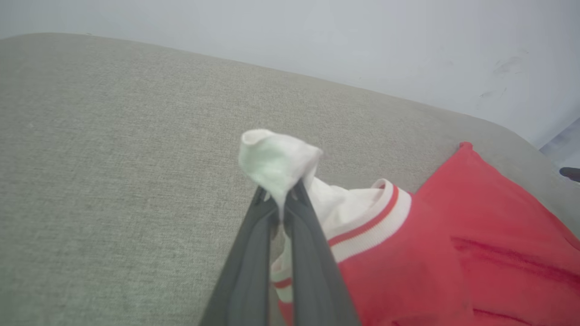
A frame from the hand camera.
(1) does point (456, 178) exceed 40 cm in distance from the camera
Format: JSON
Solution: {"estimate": false}
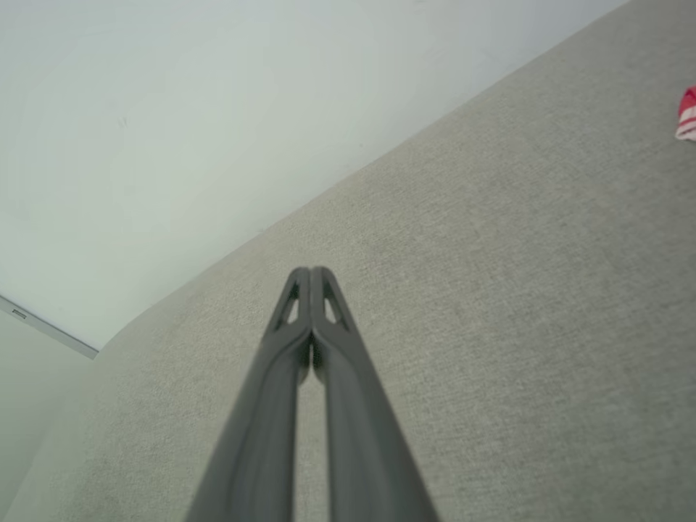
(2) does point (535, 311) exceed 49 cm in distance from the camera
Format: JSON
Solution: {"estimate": false}
